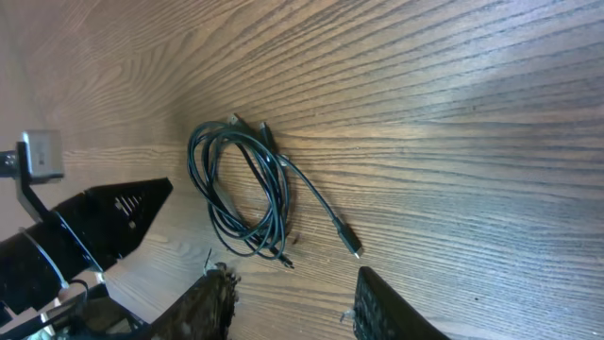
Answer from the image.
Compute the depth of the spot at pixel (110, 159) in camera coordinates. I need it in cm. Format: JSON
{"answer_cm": 57.4}

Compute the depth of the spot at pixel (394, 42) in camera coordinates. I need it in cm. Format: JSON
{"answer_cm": 21.2}

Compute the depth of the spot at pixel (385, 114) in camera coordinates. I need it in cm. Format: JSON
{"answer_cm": 23.1}

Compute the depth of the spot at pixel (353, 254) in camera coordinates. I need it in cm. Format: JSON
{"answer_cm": 28.8}

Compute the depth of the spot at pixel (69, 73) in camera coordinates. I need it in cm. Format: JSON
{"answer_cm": 57.6}

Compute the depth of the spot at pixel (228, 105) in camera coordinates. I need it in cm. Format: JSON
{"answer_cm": 33.3}

